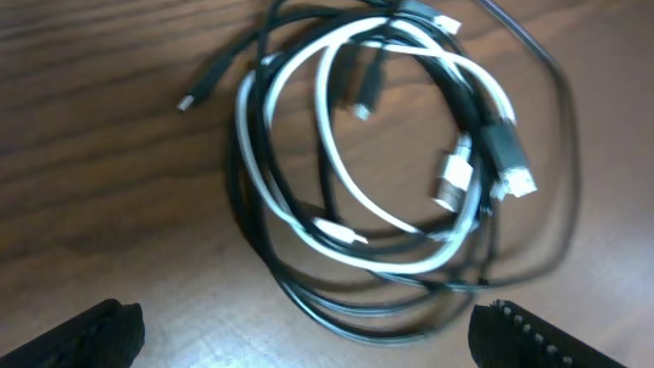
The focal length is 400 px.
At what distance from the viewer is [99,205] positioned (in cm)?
14.6

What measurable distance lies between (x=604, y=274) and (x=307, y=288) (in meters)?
0.20

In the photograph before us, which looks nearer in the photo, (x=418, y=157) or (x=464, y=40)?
(x=418, y=157)

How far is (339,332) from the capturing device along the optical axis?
176 millimetres

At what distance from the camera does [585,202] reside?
25.1 centimetres

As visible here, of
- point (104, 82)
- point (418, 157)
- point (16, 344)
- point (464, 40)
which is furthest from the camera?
point (464, 40)

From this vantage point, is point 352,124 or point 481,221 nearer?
point 352,124

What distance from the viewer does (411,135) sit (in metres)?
0.21

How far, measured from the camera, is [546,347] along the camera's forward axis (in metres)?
0.07

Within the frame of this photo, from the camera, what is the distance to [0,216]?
133mm

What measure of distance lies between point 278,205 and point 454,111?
11.5 cm

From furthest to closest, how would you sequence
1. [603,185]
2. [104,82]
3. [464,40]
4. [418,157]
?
[603,185]
[464,40]
[418,157]
[104,82]

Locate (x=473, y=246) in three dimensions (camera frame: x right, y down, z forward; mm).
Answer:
(77, 33, 213)

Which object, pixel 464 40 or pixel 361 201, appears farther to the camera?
pixel 464 40

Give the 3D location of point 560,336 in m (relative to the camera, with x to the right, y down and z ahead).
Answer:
(0.043, 0.028, 0.075)

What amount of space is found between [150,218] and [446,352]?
153 millimetres

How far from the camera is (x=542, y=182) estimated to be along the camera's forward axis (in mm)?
239

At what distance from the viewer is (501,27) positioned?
244 mm

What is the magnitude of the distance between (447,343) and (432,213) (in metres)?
0.06

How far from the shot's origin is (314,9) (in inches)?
7.64

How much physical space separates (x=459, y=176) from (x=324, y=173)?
75 mm

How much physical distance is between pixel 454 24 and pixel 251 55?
12.2cm

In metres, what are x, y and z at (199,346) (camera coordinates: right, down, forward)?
(-0.051, 0.064, 0.153)
